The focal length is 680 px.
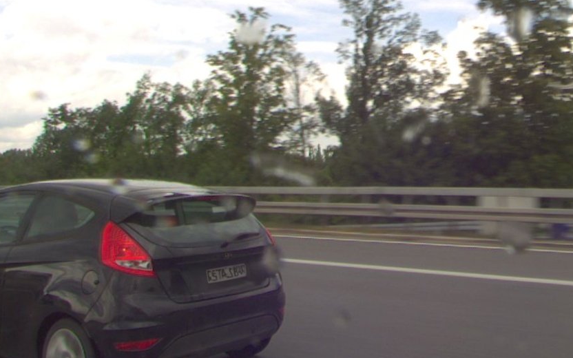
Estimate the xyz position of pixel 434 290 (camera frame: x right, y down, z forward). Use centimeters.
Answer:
(196, 143, 883)

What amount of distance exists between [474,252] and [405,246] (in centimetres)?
182

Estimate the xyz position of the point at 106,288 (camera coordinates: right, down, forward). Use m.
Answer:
(-1.07, 0.64, 4.44)

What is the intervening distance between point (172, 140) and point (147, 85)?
1213cm

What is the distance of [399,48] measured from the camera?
1775 inches

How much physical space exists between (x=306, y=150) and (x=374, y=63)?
24.2 ft

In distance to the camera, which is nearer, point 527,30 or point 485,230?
point 485,230

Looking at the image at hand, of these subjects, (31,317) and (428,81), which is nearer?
(31,317)

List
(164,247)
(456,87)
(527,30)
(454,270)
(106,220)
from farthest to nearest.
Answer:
1. (527,30)
2. (456,87)
3. (454,270)
4. (106,220)
5. (164,247)

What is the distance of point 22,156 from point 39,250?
183ft

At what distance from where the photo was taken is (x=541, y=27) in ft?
90.2

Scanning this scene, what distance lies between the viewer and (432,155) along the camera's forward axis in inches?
1180

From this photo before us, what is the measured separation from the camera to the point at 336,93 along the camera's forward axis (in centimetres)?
4530

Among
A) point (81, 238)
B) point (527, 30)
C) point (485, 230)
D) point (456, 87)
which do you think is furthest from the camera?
point (527, 30)

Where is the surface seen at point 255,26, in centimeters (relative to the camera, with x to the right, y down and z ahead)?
(-171, -865, 4092)

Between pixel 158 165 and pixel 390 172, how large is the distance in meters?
18.7

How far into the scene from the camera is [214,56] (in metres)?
42.9

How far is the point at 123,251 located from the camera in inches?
177

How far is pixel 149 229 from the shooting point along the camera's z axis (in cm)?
470

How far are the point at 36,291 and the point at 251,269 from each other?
1.68m

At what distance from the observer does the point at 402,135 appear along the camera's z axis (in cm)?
2960

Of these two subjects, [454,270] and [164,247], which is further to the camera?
[454,270]

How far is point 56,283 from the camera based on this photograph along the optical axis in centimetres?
473
